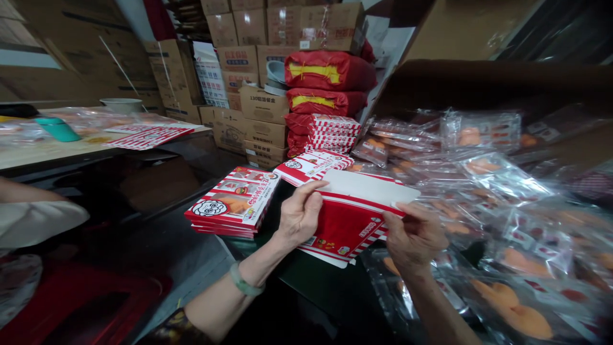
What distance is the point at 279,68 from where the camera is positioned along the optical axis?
3.674 ft

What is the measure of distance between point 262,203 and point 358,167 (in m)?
0.431

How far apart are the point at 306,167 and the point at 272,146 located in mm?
1124

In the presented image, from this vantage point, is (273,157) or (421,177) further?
(273,157)

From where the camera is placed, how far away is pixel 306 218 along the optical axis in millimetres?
192

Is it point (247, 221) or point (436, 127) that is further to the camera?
point (436, 127)

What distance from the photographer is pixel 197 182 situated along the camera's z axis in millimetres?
1277

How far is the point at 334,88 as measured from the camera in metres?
0.929

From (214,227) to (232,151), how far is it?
1786 millimetres

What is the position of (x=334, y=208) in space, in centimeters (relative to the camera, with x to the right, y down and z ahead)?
(5.0, 7.2, 22.6)

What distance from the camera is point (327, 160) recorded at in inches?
20.48

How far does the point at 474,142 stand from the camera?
19.26 inches

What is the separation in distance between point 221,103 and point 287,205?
221.3cm

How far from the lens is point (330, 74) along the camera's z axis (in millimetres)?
891

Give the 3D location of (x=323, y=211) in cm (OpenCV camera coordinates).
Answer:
(3.4, 8.2, 23.4)

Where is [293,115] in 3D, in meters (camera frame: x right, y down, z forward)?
(-0.065, -0.600, 1.182)

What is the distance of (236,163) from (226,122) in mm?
669

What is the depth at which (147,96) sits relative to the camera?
186.3cm

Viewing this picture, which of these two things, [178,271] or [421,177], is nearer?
[421,177]

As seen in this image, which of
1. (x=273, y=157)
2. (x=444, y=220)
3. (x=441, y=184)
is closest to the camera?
(x=444, y=220)

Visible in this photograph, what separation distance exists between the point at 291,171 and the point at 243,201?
19.7 cm

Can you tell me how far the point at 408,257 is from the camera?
183mm

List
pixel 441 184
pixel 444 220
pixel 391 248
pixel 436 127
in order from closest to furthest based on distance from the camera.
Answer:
pixel 391 248
pixel 444 220
pixel 441 184
pixel 436 127
